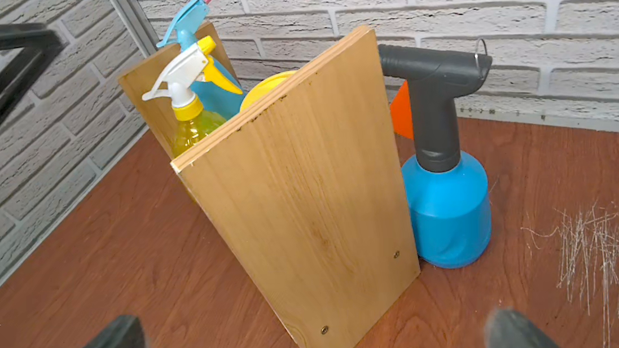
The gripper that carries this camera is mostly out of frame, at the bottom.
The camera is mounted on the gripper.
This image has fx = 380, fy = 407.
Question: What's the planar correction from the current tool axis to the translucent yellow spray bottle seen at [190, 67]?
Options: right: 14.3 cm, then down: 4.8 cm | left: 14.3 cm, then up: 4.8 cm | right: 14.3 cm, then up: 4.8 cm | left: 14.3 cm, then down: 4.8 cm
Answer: left: 14.3 cm, then down: 4.8 cm

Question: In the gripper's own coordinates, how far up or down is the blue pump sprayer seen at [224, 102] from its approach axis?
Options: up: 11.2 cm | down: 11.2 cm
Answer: down: 11.2 cm

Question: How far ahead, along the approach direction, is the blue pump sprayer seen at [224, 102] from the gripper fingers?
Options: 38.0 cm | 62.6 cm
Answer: 38.0 cm

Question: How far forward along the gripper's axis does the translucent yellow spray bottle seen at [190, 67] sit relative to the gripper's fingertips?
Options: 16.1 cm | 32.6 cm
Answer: 32.6 cm

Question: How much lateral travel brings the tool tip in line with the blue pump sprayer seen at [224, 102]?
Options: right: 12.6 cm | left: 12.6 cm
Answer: left: 12.6 cm

